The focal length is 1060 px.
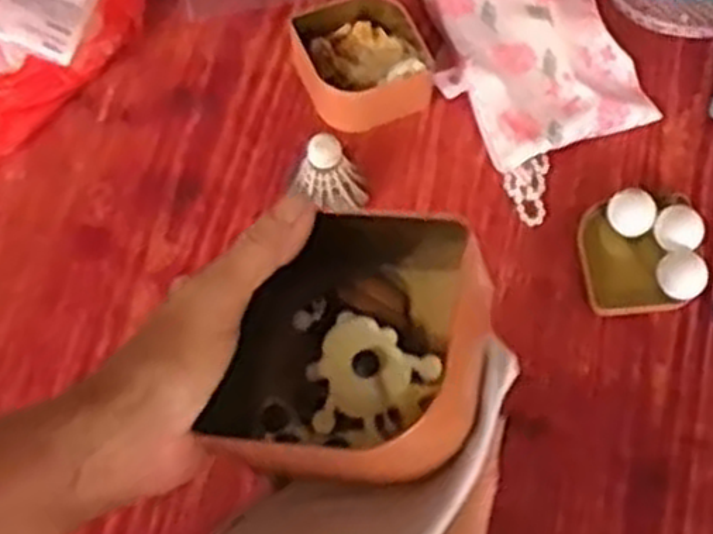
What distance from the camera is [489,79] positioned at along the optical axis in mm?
909

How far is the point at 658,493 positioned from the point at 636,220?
0.216 metres

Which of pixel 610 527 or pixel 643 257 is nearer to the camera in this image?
pixel 610 527

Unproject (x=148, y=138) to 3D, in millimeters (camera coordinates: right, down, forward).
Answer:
(-176, -111, 922)

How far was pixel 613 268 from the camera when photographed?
861mm

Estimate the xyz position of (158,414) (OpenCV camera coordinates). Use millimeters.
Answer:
(-70, 52, 396)

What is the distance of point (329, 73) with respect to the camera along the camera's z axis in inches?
35.89

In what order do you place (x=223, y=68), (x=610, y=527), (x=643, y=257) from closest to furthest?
(x=610, y=527), (x=643, y=257), (x=223, y=68)

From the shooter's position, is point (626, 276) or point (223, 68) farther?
point (223, 68)

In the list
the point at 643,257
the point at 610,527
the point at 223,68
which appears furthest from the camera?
the point at 223,68

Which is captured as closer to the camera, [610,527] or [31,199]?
[610,527]

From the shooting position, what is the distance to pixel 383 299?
464 millimetres

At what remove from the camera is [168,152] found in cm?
91.7

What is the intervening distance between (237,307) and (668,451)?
500mm

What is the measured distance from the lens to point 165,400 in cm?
39.7

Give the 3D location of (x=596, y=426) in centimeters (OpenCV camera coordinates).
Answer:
(18.2, 12.0, 80.2)

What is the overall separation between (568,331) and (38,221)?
1.448 feet

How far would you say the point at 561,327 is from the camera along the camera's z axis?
0.838m

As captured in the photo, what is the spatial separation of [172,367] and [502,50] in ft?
1.951

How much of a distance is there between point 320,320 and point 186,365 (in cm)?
8.2

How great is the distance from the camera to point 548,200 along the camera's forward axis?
890mm

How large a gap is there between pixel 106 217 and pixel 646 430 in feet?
1.524

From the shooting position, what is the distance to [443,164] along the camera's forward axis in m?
0.912
